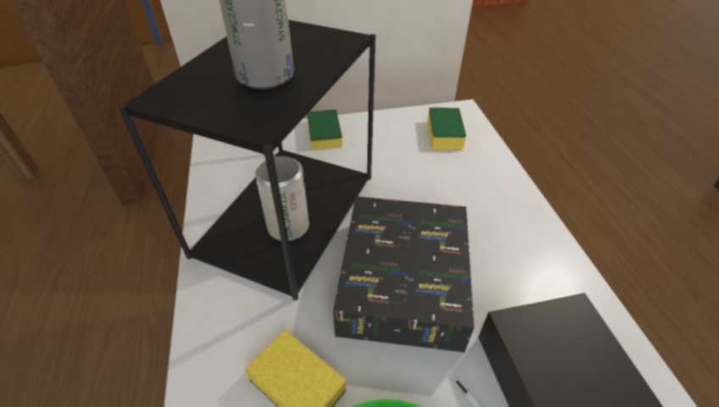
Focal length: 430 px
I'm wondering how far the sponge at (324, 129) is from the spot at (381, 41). Just about 270 mm.
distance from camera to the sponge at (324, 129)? Its depth is about 853 mm.
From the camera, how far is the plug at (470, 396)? Somewhere near 508 mm.
